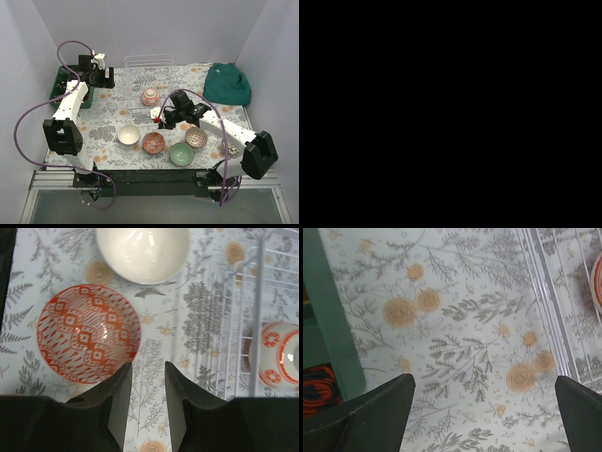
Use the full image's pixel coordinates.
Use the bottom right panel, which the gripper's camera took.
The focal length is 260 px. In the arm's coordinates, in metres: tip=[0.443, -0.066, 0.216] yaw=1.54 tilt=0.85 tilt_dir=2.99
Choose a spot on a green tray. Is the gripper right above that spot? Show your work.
Green tray: at (322, 308)
Where the gripper would land: (466, 357)
Error right in the image ~ -0.147 m
Error up in the image ~ 0.054 m
Image right, in the arm's axes = (cos(yaw), sin(yaw)) = (cos(1.54), sin(1.54)) = (0.031, 1.000)
Image up, in the arm's axes = (-sin(yaw), cos(yaw)) = (-1.000, 0.031)
Move = error right * image right + error up * image up = -0.147 * (0.031, 1.000) + 0.054 * (-1.000, 0.031) = (-0.059, -0.145) m
Goal = tip + move = (0.443, -0.066) + (-0.059, -0.145) = (0.384, -0.211) m
Distance to move = sqrt((-0.059)**2 + (-0.145)**2) = 0.157 m
Lined up (within 0.02 m)? 0.157 >= 0.02, so no
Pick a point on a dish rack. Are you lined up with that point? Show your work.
Dish rack: at (557, 321)
Where the gripper would land: (466, 357)
Error right in the image ~ 0.125 m
Error up in the image ~ 0.050 m
Image right, in the arm's axes = (cos(yaw), sin(yaw)) = (cos(1.54), sin(1.54)) = (0.031, 1.000)
Image up, in the arm's axes = (-sin(yaw), cos(yaw)) = (-1.000, 0.031)
Move = error right * image right + error up * image up = 0.125 * (0.031, 1.000) + 0.050 * (-1.000, 0.031) = (-0.046, 0.127) m
Goal = tip + move = (0.443, -0.066) + (-0.046, 0.127) = (0.397, 0.061) m
Distance to move = sqrt((-0.046)**2 + 0.127**2) = 0.135 m
Lined up (within 0.02 m)? 0.135 >= 0.02, so no
